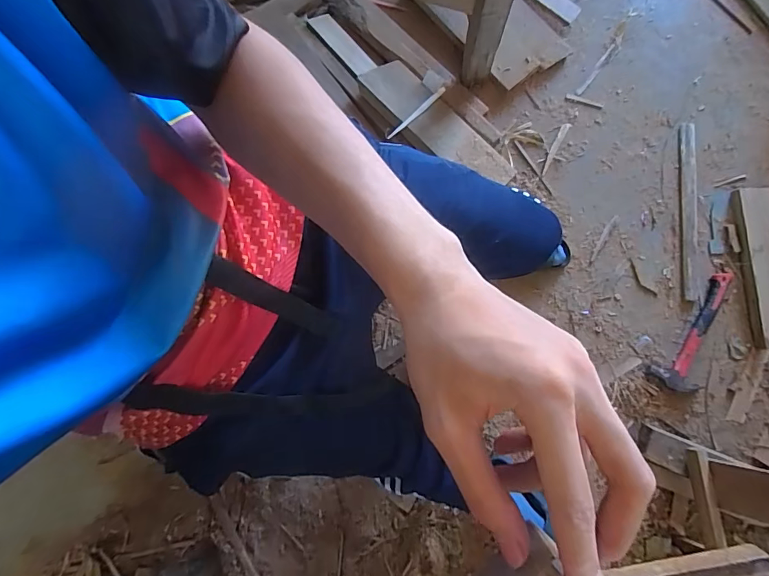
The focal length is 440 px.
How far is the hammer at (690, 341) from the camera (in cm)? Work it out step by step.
Opposite edges: (733, 277), (656, 385)
Physical span across the view ≈ 33.1 cm
Span in pixels = √((733 − 656)² + (385 − 277)²) = 133 px
Depth = focal length × physical span / span in pixels = 440 × 33.1 / 133 = 109.5 cm
